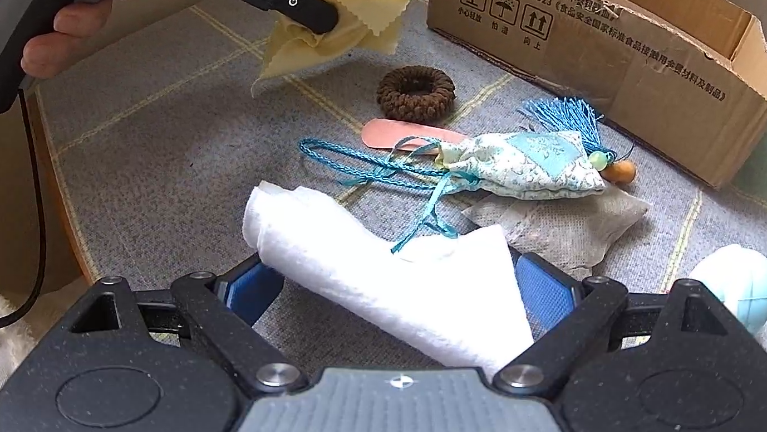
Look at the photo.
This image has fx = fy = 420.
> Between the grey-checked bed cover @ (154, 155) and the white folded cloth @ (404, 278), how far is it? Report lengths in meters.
0.164 meters
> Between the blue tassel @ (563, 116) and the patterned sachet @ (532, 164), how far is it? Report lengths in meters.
0.092 meters
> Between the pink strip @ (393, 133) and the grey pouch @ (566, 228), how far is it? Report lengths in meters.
0.103 meters
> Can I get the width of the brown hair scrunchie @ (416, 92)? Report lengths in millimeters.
45 millimeters
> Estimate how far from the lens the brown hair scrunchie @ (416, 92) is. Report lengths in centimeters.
24.7 centimeters
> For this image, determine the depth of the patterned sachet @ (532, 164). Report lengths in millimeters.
170 millimeters
